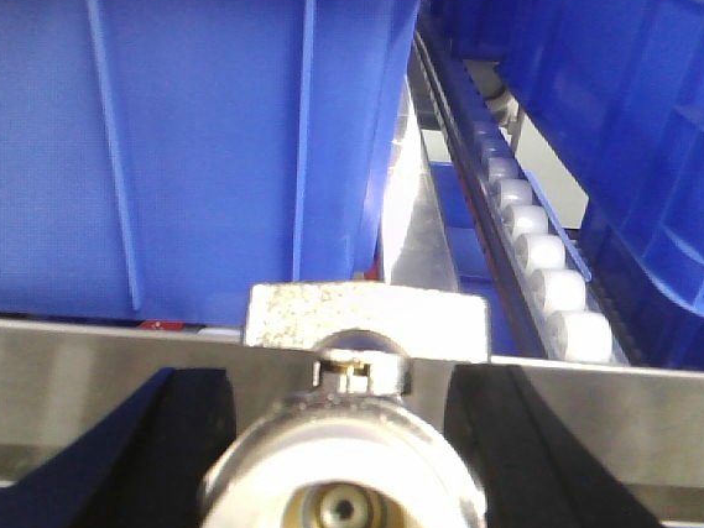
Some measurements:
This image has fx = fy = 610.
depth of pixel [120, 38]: 20.8 centimeters
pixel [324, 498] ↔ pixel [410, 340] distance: 4.4 centimeters
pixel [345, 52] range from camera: 21.5 centimeters
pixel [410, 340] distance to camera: 13.0 centimeters
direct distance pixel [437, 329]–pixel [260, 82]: 12.8 centimeters
